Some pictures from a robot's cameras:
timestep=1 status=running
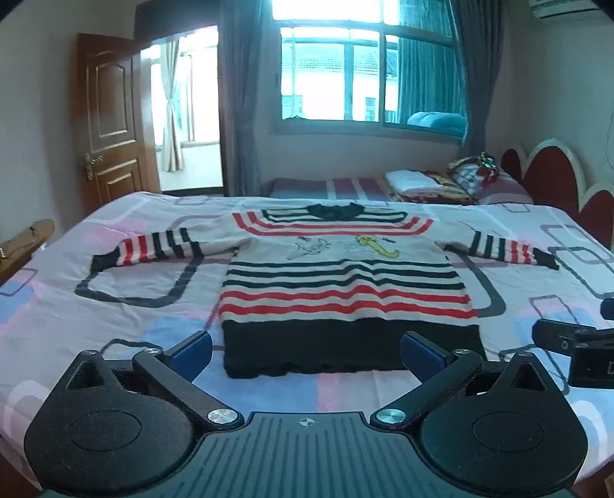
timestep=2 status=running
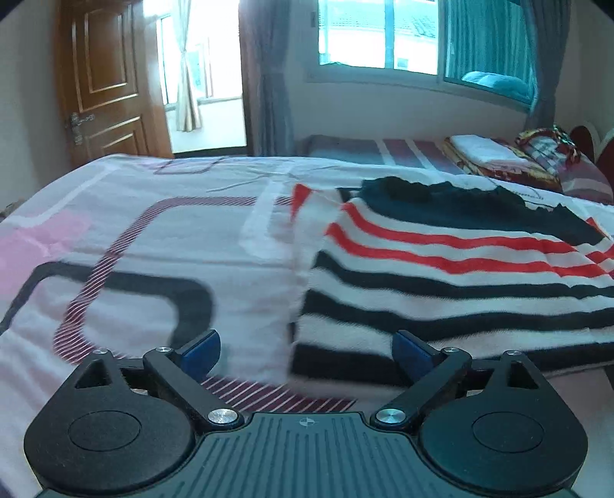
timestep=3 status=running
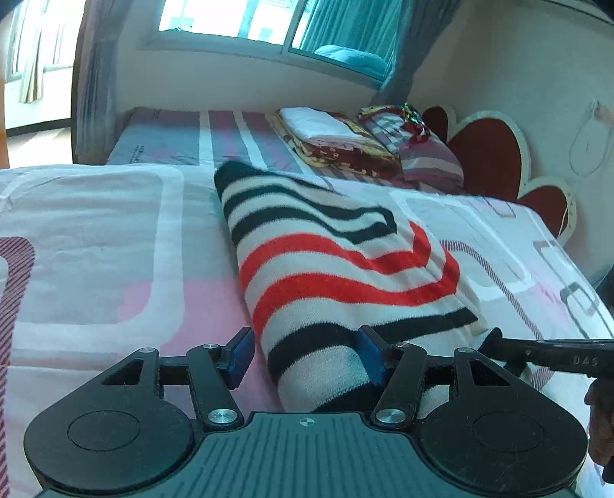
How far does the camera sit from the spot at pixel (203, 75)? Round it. Around 130 centimeters.
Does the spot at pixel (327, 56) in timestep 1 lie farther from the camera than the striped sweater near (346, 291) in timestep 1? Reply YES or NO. YES
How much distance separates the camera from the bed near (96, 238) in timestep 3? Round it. 20 centimeters, roughly.
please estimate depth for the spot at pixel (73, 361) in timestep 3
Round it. About 13 centimeters from the camera.
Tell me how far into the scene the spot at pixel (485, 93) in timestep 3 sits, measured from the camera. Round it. The depth is 142 centimeters.
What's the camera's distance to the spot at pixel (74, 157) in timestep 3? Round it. I'd say 120 centimeters.
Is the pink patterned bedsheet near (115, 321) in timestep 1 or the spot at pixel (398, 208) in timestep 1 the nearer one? The pink patterned bedsheet near (115, 321) in timestep 1 is nearer the lens.
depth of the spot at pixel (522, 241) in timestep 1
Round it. Estimated at 64 centimeters.
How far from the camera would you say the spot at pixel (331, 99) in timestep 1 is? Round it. I'd estimate 207 centimeters.
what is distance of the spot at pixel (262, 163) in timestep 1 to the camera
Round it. Maybe 216 centimeters.
